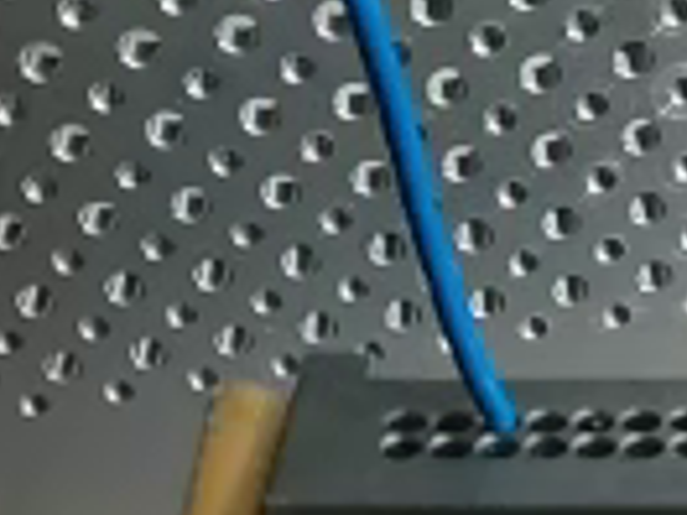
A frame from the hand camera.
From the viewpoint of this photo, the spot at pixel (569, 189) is 345 mm away.
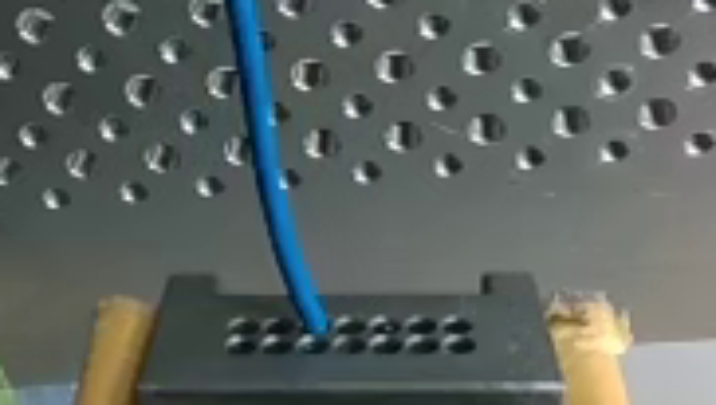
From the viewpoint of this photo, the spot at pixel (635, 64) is 271 mm away.
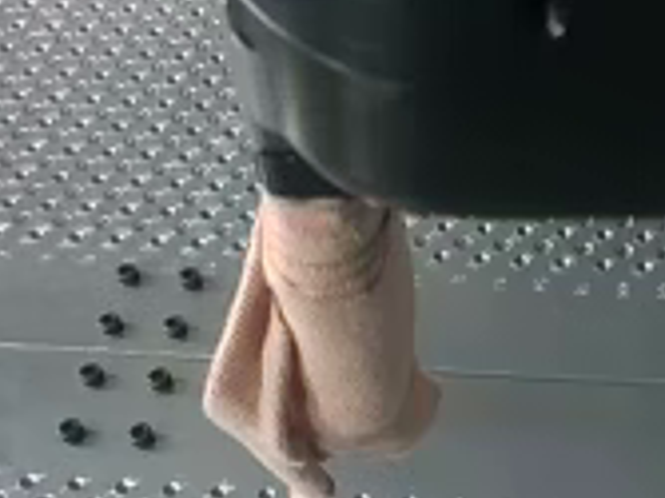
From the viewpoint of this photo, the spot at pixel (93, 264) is 618 mm away.
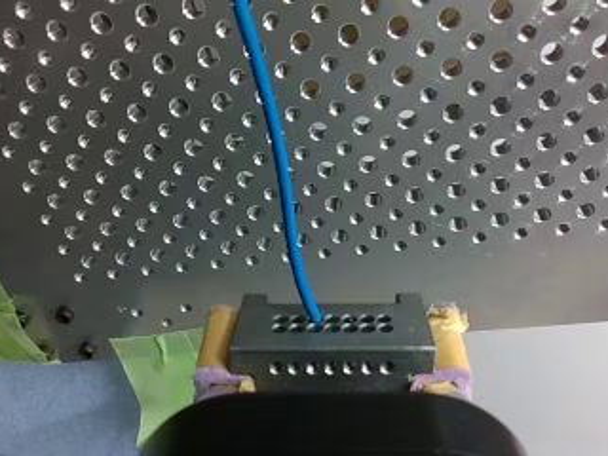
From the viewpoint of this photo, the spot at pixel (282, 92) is 250 mm away.
